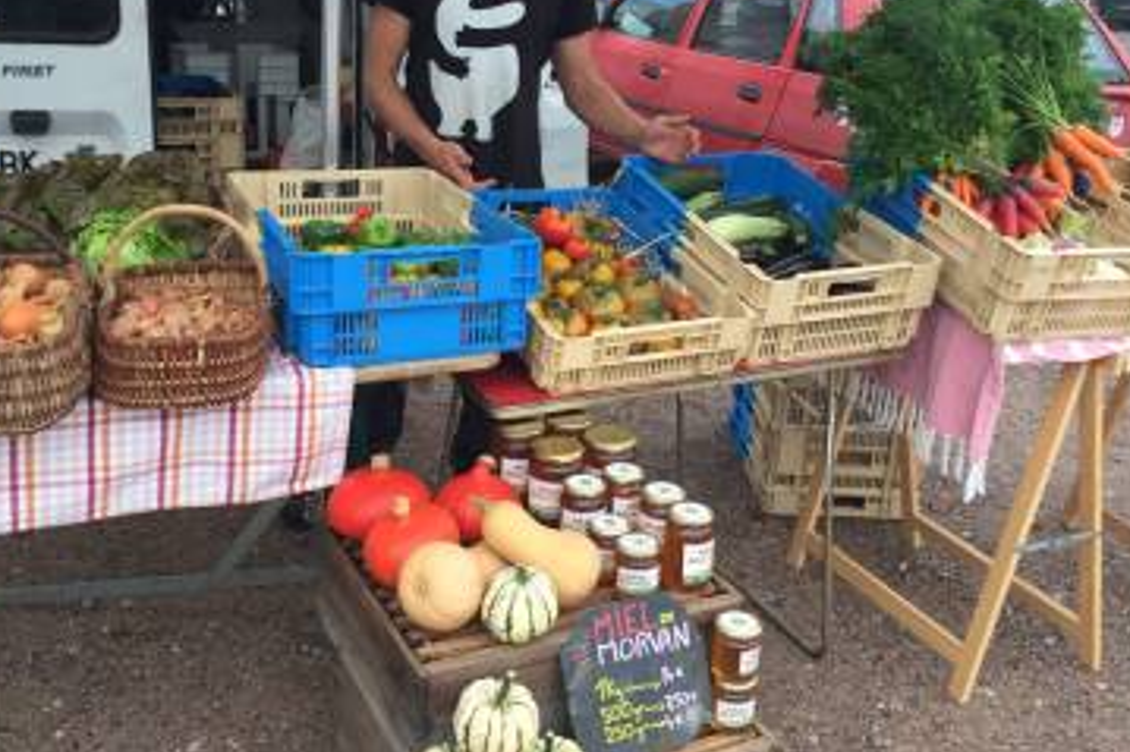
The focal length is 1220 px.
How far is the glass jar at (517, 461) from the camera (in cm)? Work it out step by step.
Opposite edges: (538, 420), (516, 493)
Actual size ~ 16.9 cm
Apparent size = sqrt((538 - 516)**2 + (493 - 420)**2) = 76 px
Distance = focal length * actual size / apparent size = 1220 * 16.9 / 76 = 271.3 cm
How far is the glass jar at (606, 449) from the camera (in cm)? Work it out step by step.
Opposite edges: (584, 446), (637, 446)
Actual size ~ 11.8 cm
Apparent size = 637 - 584 = 53 px
Distance = focal length * actual size / apparent size = 1220 * 11.8 / 53 = 271.6 cm
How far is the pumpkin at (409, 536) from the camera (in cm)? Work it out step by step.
Opposite edges: (364, 570), (447, 510)
Actual size ~ 20.5 cm
Apparent size = sqrt((447 - 364)**2 + (570 - 510)**2) = 102 px
Distance = focal length * actual size / apparent size = 1220 * 20.5 / 102 = 245.2 cm
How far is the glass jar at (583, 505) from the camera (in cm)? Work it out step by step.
Opposite edges: (583, 472), (583, 532)
Actual size ~ 12.5 cm
Apparent size = 532 - 472 = 60 px
Distance = focal length * actual size / apparent size = 1220 * 12.5 / 60 = 254.2 cm
